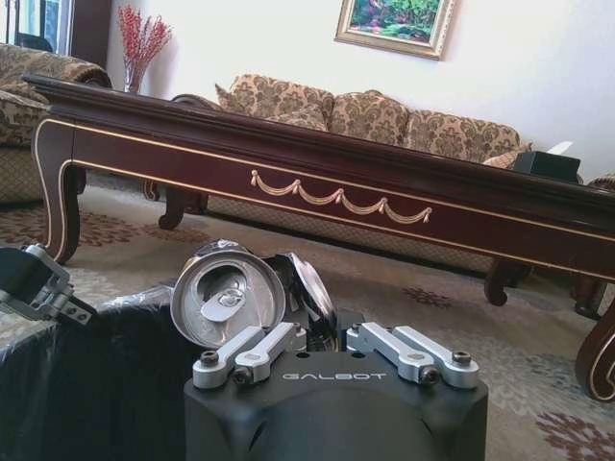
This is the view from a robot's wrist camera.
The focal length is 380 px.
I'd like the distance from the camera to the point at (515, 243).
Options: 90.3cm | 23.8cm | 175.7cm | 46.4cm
90.3cm
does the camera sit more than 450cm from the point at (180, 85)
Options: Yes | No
No
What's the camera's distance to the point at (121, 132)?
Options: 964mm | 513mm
964mm
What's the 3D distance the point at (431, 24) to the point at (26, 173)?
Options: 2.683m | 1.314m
2.683m
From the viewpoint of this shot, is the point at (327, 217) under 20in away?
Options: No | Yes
No
